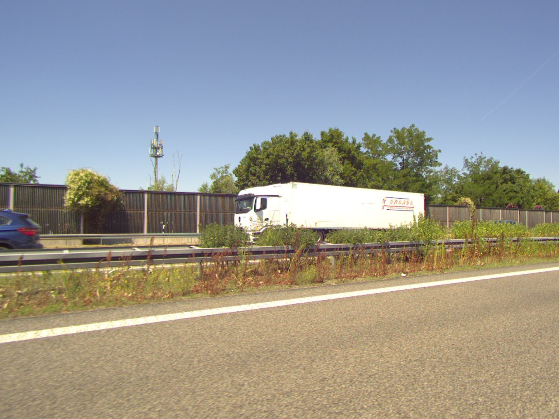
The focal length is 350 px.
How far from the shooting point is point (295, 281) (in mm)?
7465

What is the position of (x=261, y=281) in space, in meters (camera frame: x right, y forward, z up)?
(-0.38, 7.52, -1.47)

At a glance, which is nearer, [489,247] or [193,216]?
[489,247]

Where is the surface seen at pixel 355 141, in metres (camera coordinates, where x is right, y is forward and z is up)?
(8.67, 40.37, 7.45)

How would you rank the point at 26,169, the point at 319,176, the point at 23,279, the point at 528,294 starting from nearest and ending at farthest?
the point at 528,294
the point at 23,279
the point at 26,169
the point at 319,176

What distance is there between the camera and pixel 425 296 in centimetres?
633

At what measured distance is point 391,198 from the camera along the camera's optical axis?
28225mm

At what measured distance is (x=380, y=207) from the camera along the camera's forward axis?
27.6 metres

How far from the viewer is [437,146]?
43015 millimetres

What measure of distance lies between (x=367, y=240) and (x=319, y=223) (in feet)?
45.0

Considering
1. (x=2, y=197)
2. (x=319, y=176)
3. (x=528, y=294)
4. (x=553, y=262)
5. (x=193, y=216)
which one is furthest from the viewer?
(x=319, y=176)

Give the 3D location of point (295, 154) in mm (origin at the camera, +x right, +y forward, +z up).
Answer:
(1572, 35217, 5262)

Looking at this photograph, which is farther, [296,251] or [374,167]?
[374,167]

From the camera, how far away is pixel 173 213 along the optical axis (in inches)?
1093

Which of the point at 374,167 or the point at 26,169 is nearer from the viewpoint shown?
the point at 26,169

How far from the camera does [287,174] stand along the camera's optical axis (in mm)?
34786

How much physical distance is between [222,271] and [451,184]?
2298 inches

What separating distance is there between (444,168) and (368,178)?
26.0 metres

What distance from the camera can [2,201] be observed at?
2182 cm

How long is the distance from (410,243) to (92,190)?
2049 centimetres

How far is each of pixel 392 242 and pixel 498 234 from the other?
4.50 meters

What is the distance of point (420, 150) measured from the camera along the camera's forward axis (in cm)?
4165

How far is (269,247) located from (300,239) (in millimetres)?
924
